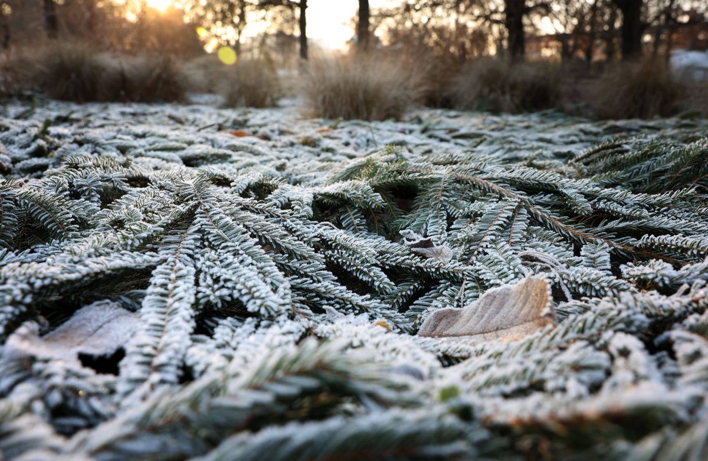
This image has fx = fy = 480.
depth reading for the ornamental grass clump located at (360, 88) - 1.99 m
